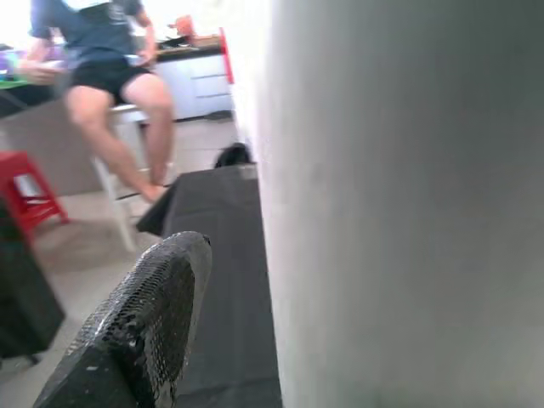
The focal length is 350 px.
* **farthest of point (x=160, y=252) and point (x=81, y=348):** Point (x=160, y=252)
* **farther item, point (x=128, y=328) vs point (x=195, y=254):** Point (x=195, y=254)
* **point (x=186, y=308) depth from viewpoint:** 8 cm
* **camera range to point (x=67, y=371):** 6 cm
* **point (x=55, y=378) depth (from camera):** 6 cm
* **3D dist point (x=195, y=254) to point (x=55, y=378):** 4 cm
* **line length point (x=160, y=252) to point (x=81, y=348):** 3 cm
